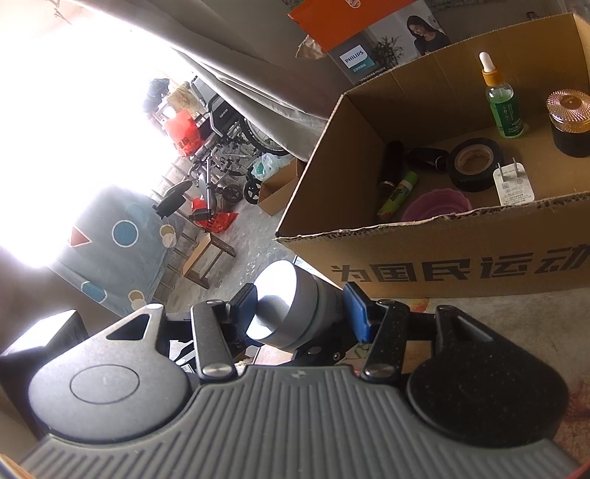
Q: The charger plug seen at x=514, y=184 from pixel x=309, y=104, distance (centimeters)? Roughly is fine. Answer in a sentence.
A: The actual distance between the charger plug seen at x=514, y=184 and pixel x=309, y=104 is close to 132cm.
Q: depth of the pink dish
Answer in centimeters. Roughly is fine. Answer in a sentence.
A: The depth at the pink dish is 24cm.
